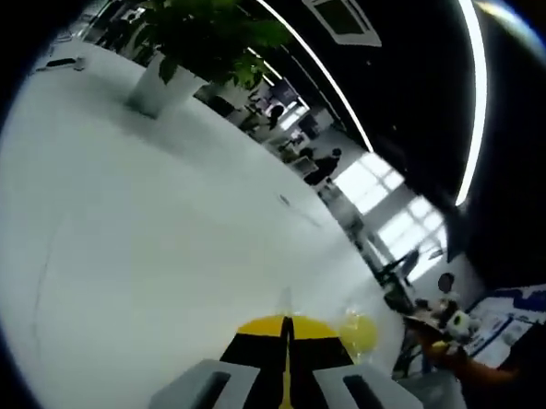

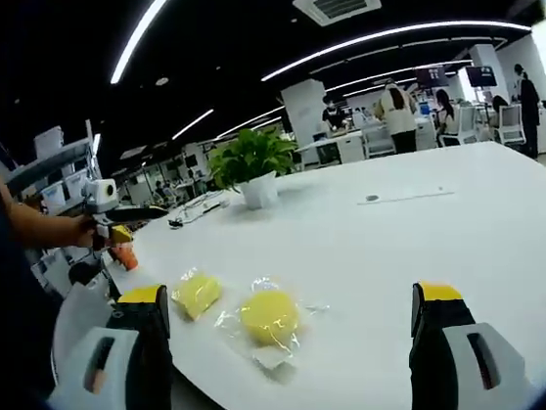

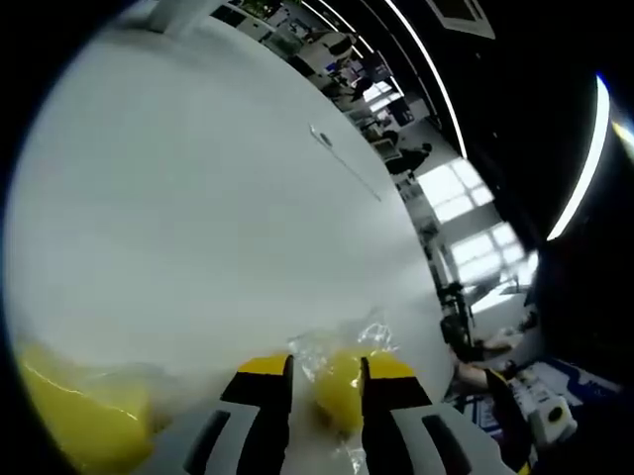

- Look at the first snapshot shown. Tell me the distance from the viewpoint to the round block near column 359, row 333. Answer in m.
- 0.252 m.
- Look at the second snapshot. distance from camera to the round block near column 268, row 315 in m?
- 0.240 m.
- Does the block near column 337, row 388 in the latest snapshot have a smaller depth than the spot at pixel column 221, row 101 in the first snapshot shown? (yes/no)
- Yes.
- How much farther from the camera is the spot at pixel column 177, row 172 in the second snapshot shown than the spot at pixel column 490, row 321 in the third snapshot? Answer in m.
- 2.880 m.
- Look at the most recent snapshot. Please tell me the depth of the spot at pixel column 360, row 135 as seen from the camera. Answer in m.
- 0.874 m.
